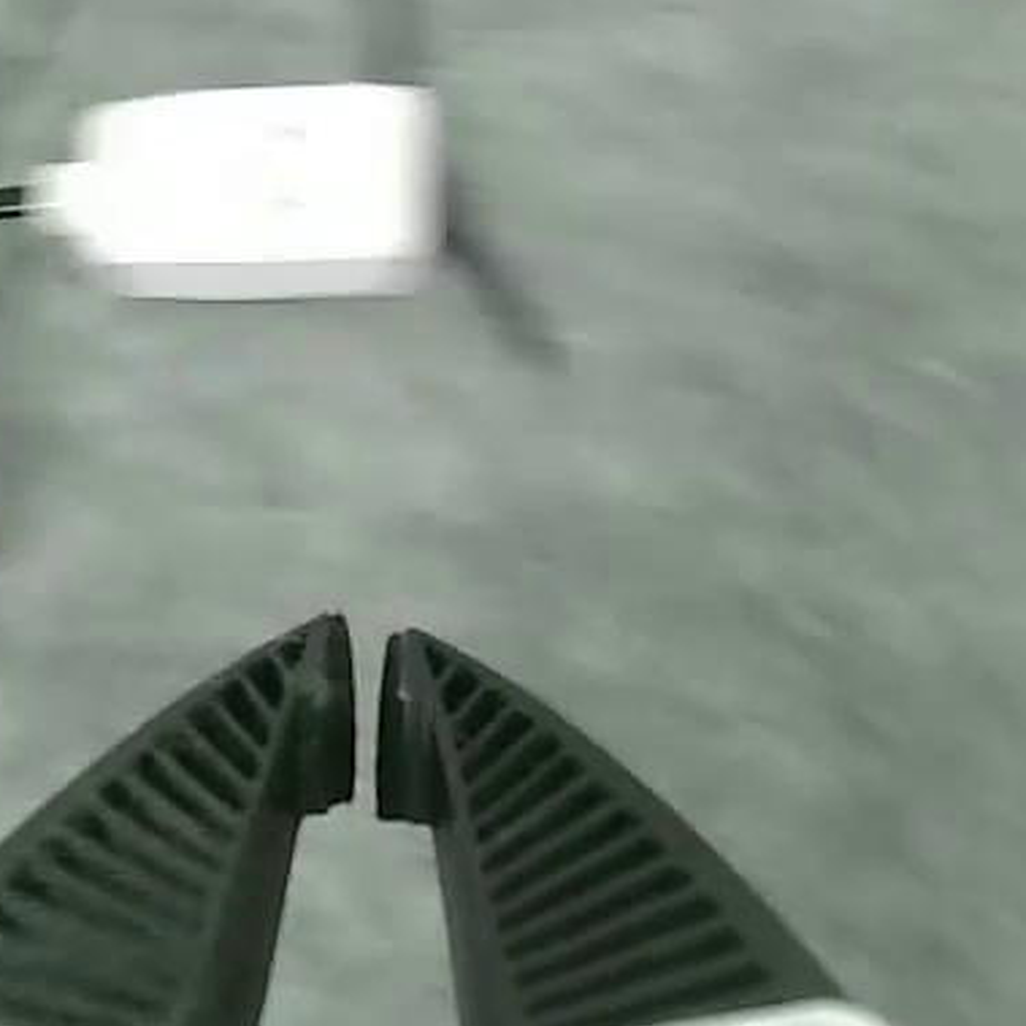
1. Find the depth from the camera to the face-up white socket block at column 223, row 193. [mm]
190 mm
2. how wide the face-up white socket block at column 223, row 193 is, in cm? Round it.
3 cm
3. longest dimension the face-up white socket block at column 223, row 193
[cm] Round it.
7 cm
